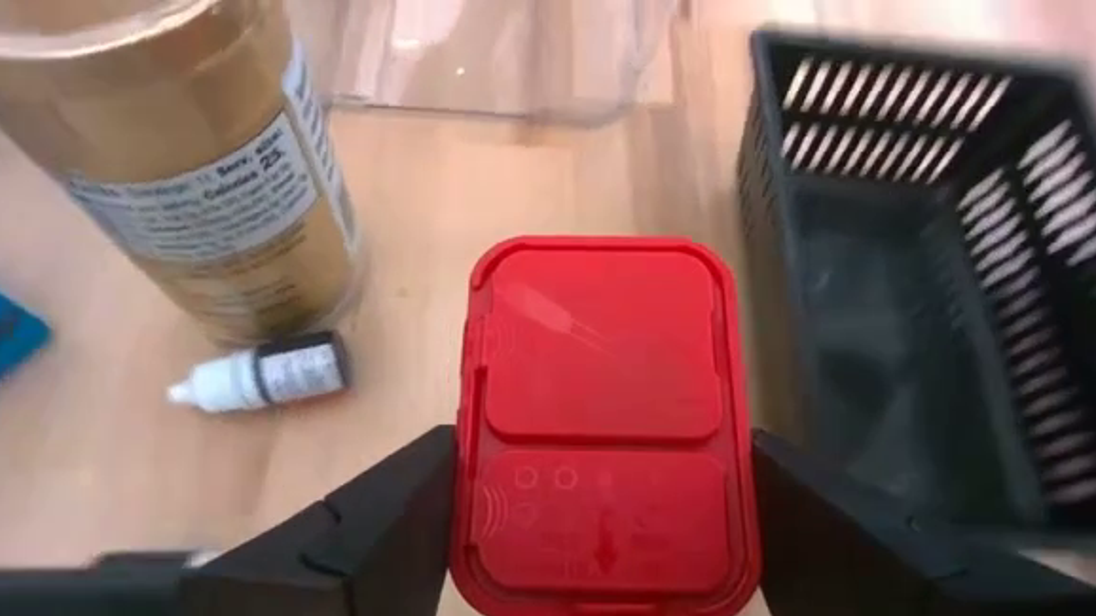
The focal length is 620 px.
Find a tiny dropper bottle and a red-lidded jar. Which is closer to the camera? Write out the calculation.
Tiny dropper bottle: at (262, 370), depth ≈ 17.2 cm
Red-lidded jar: at (603, 436), depth ≈ 9.6 cm
Comparison: 9.6 < 17.2
Closer: red-lidded jar
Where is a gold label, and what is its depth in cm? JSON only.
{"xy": [198, 173], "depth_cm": 11.7}
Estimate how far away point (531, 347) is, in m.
0.10
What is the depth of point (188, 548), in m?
0.17
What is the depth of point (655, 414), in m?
0.10
